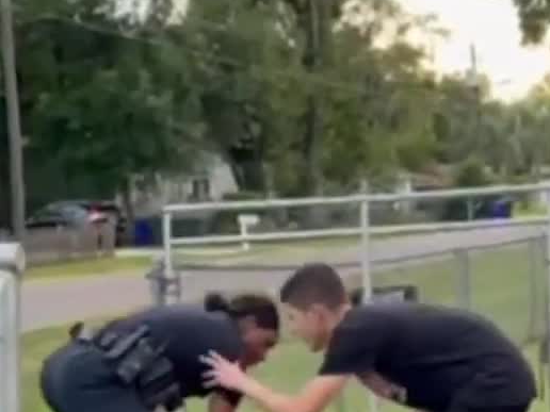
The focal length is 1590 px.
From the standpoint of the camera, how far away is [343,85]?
200 ft

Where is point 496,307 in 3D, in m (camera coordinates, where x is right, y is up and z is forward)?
(1.88, -0.86, 13.51)

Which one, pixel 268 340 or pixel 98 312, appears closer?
pixel 268 340

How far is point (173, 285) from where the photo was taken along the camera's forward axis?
349 inches

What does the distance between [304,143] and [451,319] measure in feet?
182

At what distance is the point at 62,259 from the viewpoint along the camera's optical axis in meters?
42.5

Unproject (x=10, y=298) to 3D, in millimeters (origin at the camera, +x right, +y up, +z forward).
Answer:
(-507, -178, 3044)

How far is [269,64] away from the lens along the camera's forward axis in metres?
56.8

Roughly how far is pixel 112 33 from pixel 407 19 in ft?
54.5

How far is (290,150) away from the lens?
200ft

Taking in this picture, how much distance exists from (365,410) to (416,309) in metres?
5.88

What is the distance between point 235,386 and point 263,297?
77 cm

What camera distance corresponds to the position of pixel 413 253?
10.7m

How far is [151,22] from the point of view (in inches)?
2108

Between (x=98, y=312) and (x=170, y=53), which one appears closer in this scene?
(x=98, y=312)

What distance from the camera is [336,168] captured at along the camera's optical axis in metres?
63.1

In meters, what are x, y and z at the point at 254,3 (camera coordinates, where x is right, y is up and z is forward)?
(-0.77, 7.46, 59.01)

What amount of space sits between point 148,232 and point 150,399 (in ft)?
158

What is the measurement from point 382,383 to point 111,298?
2100 centimetres

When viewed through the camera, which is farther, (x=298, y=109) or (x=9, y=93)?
(x=298, y=109)

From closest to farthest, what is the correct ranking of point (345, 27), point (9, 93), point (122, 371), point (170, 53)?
1. point (122, 371)
2. point (9, 93)
3. point (170, 53)
4. point (345, 27)

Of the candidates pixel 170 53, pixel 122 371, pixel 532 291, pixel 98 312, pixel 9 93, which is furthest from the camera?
pixel 170 53

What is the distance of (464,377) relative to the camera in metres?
5.60
